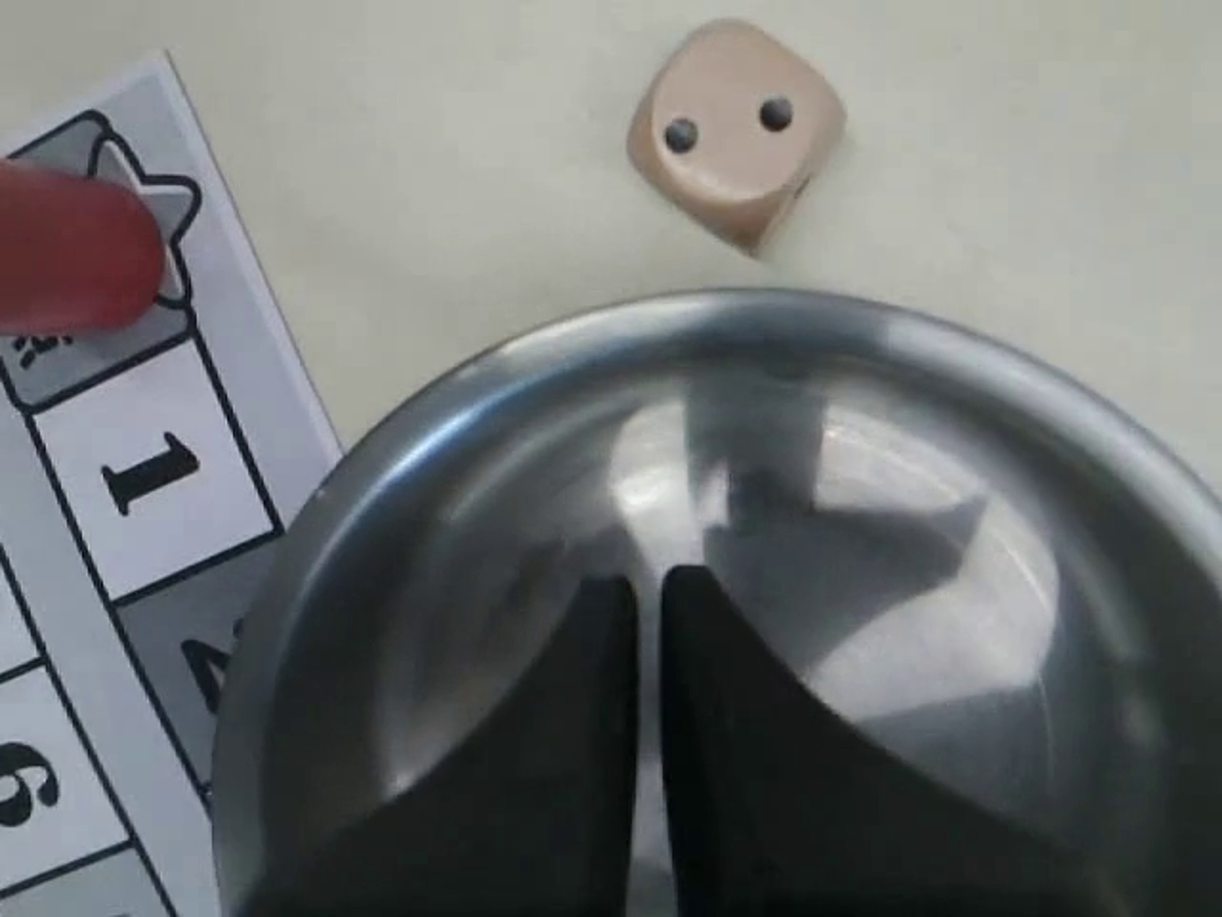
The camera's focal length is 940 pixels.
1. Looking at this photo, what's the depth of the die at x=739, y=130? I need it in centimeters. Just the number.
15.5
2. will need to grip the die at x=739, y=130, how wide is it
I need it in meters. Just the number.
0.031
